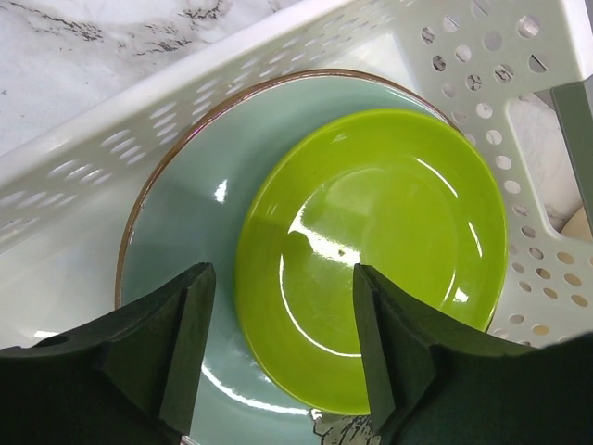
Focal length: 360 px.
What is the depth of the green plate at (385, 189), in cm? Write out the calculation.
Physical span ≈ 14.4 cm
Edges: (246, 339), (487, 168)
Span in the image = √((487 - 246)² + (339 - 168)²) = 296 px
Depth = focal length × physical span / span in the image = 360 × 14.4 / 296 = 17.5 cm
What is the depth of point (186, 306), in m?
0.112
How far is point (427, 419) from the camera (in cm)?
6.8
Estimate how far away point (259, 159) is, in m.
0.159
